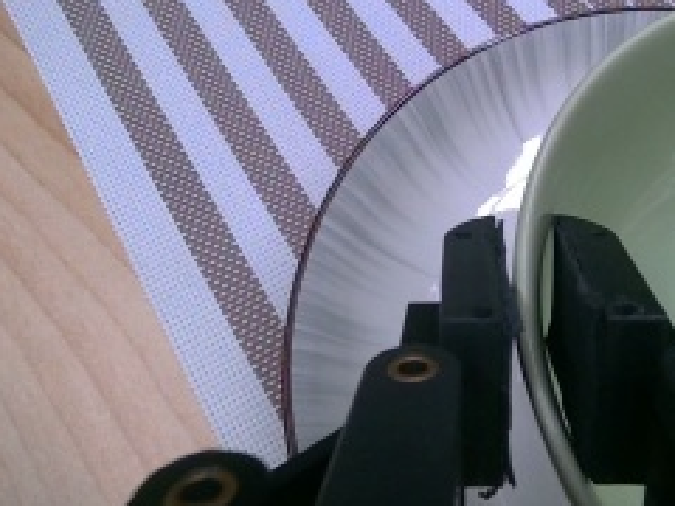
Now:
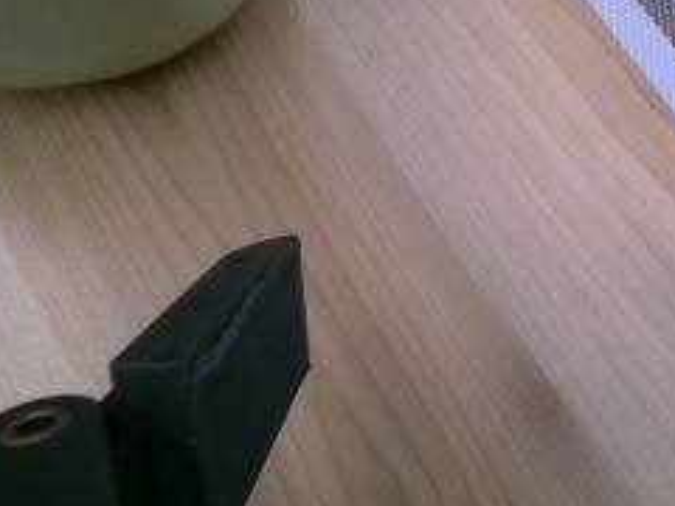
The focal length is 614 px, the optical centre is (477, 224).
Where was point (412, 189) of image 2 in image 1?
out of view
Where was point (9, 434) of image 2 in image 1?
on the gripper
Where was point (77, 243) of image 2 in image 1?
out of view
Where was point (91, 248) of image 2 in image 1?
out of view
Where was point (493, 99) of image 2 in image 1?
out of view
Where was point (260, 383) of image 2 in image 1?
on the gripper
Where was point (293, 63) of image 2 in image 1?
out of view
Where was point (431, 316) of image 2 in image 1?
out of view
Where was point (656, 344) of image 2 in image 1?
out of view
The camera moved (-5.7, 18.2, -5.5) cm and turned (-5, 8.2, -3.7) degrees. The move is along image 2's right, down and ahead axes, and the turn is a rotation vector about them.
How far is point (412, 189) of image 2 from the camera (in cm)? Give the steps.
Match in image 1: out of view, so can't triangulate
Estimated depth: about 14.2 cm
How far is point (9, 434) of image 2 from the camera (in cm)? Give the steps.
Match in image 1: it moves with the camera, so can't triangulate
Estimated depth: about 5.8 cm
